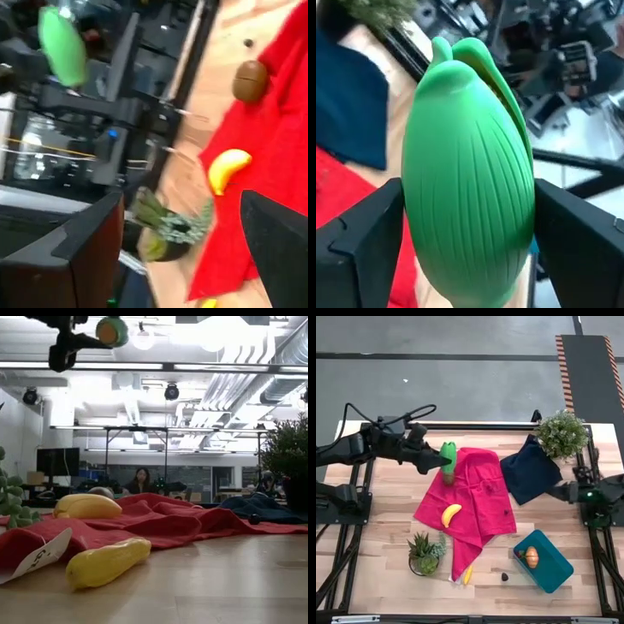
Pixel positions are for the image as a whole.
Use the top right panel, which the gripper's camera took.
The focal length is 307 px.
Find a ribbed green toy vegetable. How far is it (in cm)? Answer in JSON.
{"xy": [468, 171], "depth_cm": 8.0}
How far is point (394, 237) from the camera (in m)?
0.089
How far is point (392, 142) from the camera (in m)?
0.538
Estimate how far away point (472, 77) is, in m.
0.082
